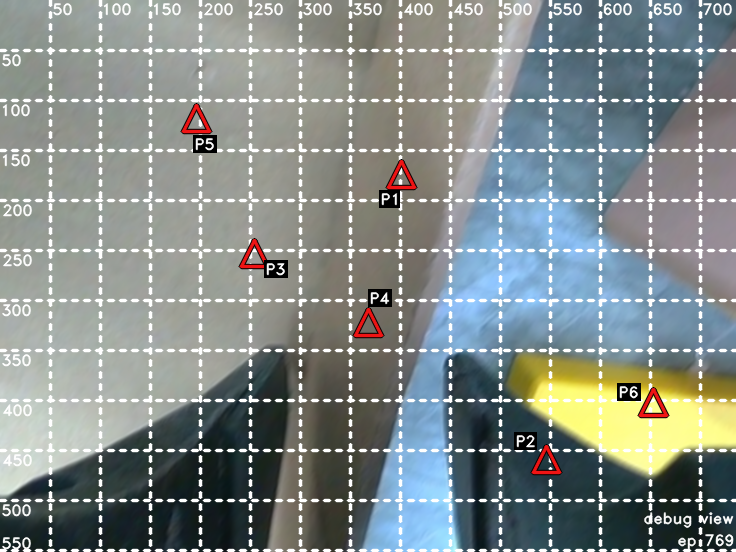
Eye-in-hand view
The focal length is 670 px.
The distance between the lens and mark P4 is 11.8 cm.
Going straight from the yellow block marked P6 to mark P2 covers 10.4 cm.
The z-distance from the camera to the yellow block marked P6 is 17.2 cm.
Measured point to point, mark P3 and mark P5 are 3.1 cm apart.
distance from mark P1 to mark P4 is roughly 2.6 cm
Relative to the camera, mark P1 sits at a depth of 11.2 cm.
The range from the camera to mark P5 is 13.9 cm.
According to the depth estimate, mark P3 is 15.0 cm from the camera.
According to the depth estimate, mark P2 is 8.3 cm from the camera.
